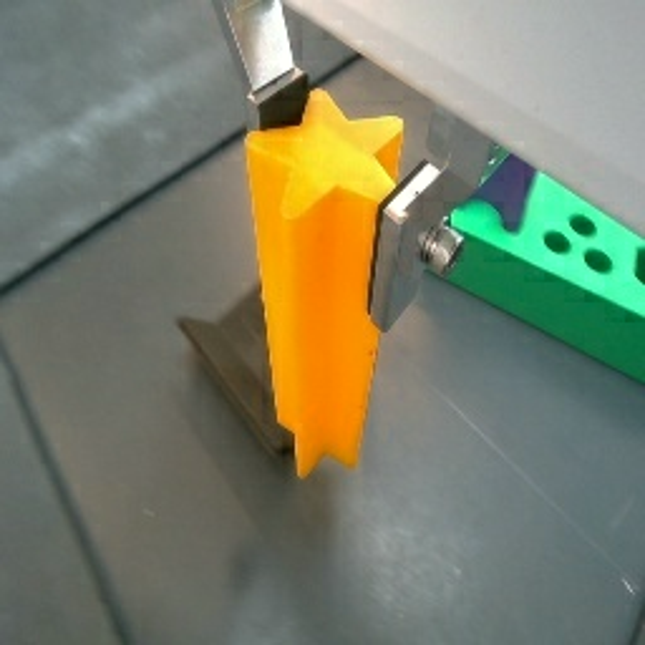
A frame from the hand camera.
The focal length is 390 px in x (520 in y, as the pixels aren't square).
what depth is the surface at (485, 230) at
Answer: about 33.3 cm
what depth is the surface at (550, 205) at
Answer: about 34.6 cm
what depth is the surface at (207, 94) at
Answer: about 46.9 cm
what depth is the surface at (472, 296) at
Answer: about 36.4 cm
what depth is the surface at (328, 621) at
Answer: about 24.5 cm
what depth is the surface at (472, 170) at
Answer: about 9.5 cm
